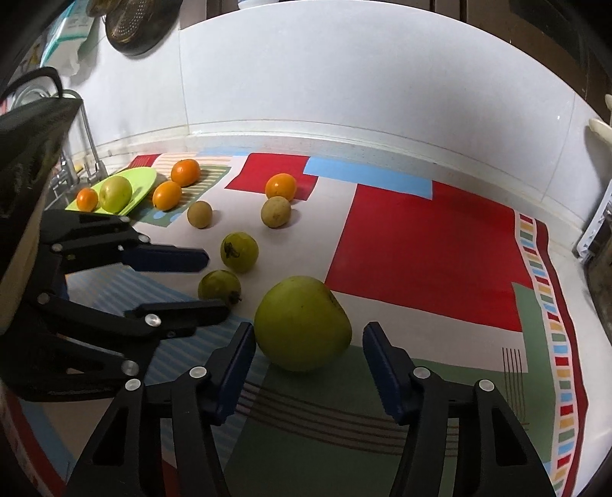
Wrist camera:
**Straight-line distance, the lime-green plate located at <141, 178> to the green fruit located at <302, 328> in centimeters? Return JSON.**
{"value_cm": 34.6}

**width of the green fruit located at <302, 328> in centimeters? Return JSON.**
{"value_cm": 4.3}

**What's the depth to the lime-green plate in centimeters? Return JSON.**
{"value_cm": 27.5}

